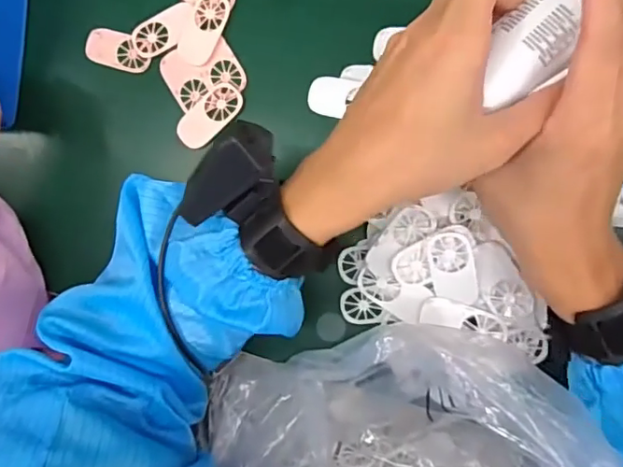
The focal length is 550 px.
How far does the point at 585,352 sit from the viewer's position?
339mm

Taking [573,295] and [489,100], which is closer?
[489,100]

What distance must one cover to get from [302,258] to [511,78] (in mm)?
146

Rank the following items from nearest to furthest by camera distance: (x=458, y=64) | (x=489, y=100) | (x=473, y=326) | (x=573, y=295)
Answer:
1. (x=458, y=64)
2. (x=489, y=100)
3. (x=573, y=295)
4. (x=473, y=326)

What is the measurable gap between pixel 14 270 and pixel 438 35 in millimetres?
334

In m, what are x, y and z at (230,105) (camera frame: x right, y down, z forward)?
(-0.064, -0.101, 0.416)

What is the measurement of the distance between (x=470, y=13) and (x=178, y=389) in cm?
28.3

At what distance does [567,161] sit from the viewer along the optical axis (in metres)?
0.290

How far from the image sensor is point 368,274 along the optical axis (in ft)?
1.334

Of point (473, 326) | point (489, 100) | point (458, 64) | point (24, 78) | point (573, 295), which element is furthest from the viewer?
point (24, 78)

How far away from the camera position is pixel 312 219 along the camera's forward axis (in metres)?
0.293

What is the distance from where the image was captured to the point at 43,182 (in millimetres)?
469

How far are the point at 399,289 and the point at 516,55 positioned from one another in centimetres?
17.6

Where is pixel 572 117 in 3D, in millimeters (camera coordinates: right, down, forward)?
(127, -58, 278)

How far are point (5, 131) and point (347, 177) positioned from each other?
1.041 ft

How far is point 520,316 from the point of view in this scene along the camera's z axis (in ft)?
1.295

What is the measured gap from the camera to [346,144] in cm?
28.4

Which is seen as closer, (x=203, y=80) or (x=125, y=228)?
(x=125, y=228)

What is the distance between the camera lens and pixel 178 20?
1.358 feet

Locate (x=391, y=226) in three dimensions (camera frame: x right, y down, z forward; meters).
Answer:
(0.054, -0.007, 0.389)

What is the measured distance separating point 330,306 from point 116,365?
0.534 ft

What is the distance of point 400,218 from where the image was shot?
1.268ft
